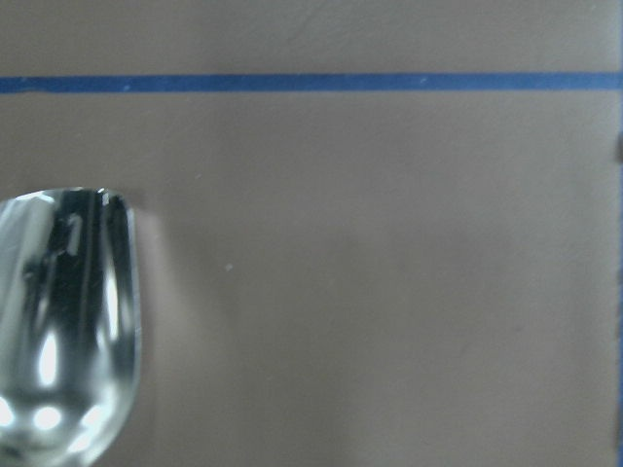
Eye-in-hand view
### What's the distance to the point at column 41, row 168 from the camera position, in millimeters?
262

### camera to the point at column 587, row 133 distance pls
I need it in millimeters.
260

### In this picture, how far from the camera is the point at column 395, row 198, in millimeters?
260

### What's the straight distance from the point at column 395, row 198 over to the point at column 209, row 120, in millimeters?
117

### What is the distance between the point at column 434, row 173 and the point at column 587, row 133, measured point to point, in millimeters?
91

### Let me know the depth of the point at column 18, row 74. I need it in millimeters.
263

### How far from the camera would you say the point at column 434, row 173 is, in millimeters?
260

### what's the real distance the point at column 507, row 443 to the point at column 18, row 74
I need it in millimeters.
356

